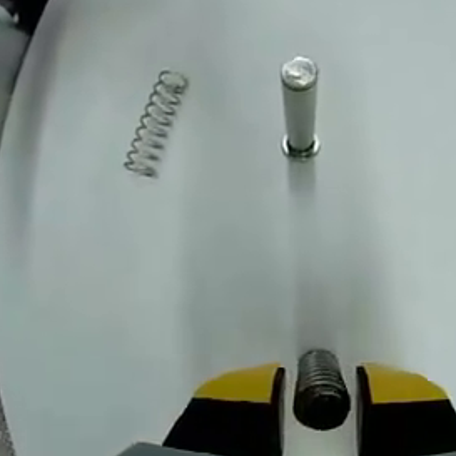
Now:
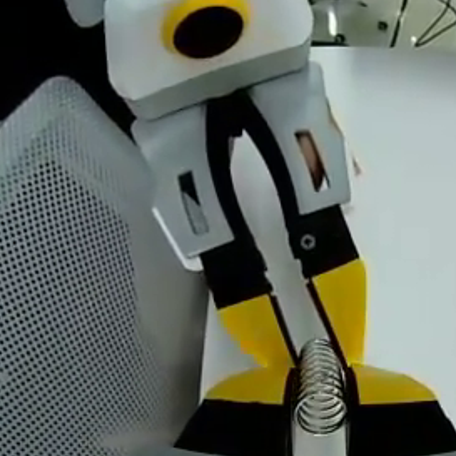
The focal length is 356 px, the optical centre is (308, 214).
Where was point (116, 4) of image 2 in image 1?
moved
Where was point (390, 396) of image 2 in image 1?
on the gripper
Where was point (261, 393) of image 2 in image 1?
on the gripper
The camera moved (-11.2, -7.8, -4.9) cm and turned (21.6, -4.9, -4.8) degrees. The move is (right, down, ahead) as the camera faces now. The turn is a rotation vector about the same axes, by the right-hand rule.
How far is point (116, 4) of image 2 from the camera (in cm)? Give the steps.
Same point in image 1: it moved, so can't triangulate
Depth: about 7.8 cm
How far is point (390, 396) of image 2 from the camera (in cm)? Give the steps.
Same point in image 1: it moves with the camera, so can't triangulate
Depth: about 8.4 cm
